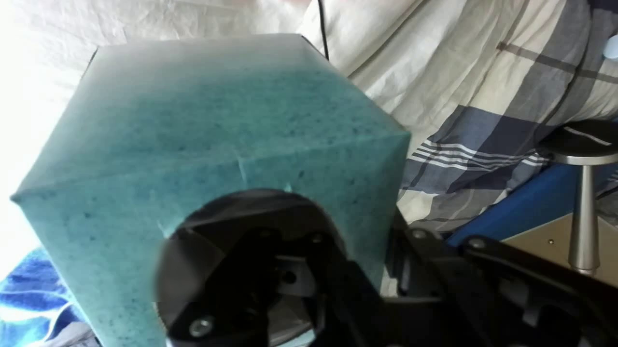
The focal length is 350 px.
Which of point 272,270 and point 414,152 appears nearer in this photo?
point 272,270

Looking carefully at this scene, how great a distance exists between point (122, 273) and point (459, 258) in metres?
0.101

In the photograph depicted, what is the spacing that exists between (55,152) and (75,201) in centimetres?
1.9

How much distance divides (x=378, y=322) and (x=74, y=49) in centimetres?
30.1

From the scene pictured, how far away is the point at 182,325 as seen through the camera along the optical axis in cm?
8.4

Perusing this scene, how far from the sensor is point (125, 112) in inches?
4.59

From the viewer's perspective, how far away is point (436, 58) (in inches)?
14.11

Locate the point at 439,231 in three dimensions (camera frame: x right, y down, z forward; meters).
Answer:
(0.236, 0.102, 0.652)

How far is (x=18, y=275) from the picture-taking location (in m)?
0.407

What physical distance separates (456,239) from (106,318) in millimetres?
671

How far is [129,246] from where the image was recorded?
10.2 cm

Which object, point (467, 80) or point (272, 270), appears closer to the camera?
point (272, 270)

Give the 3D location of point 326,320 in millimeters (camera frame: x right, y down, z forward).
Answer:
(4, 39, 94)

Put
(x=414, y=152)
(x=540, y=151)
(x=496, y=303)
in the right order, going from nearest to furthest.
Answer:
(x=496, y=303) < (x=414, y=152) < (x=540, y=151)

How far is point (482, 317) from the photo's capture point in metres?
0.079

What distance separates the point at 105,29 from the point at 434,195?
0.461 m

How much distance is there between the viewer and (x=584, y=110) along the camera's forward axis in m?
0.525

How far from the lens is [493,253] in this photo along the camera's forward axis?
0.114 metres

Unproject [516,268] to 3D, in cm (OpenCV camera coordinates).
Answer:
(6.2, 2.8, 10.7)

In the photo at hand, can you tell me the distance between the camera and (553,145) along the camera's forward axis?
0.538 m

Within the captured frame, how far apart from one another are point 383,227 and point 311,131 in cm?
5.0

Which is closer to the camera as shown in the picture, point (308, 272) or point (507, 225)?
point (308, 272)

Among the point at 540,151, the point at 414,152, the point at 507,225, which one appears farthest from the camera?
the point at 507,225
